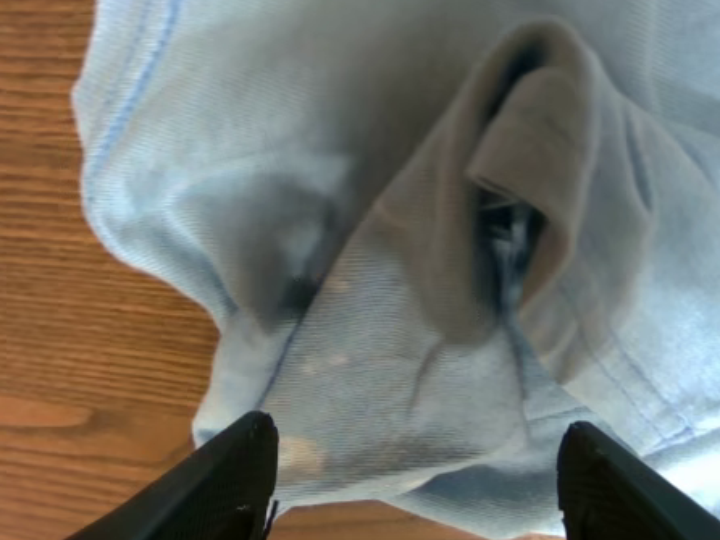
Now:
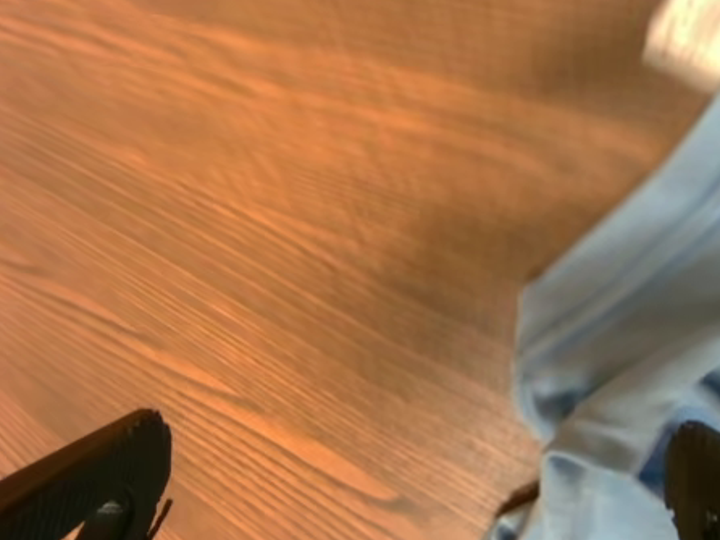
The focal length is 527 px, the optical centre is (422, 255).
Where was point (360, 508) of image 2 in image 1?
[64, 446]
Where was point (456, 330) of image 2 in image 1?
[23, 176]
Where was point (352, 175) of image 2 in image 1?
out of view
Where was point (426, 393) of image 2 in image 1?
[43, 273]
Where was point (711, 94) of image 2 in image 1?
out of view
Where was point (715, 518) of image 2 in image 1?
on the gripper
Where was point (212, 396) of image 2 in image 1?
out of view
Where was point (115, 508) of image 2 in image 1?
on the gripper
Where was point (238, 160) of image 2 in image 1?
out of view
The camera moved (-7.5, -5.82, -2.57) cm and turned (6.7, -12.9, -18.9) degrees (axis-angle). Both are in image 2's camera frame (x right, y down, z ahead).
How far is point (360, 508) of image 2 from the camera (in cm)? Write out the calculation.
Match in image 1: (64, 446)
Lens distortion: small
With the camera's turn undone = (64, 446) rotated by (-6.7, 12.9, 18.9) degrees = (160, 390)
Disparity in x = 160 − 360 = -200 px
Pixels from centre = 160 − 422 = -262 px
Depth = (focal length × move right − pixels from centre × move ahead) / disparity = (527 × (-7.5) − (-262) × (-2.57)) / (-200) = (-3952.5 − 673.34) / (-200) = -4625.84 / (-200) = 23.1 cm
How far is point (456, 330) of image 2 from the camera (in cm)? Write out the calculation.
Match in image 1: (23, 176)
Lens distortion: small
With the camera's turn undone = (23, 176) rotated by (-6.7, 12.9, 18.9) degrees = (218, 153)
Disparity in x = 218 − 456 = -238 px
Pixels from centre = 218 − 422 = -204 px
Depth = (focal length × move right − pixels from centre × move ahead) / disparity = (527 × (-7.5) − (-204) × (-2.57)) / (-238) = (-3952.5 − 524.28) / (-238) = -4476.78 / (-238) = 18.8 cm
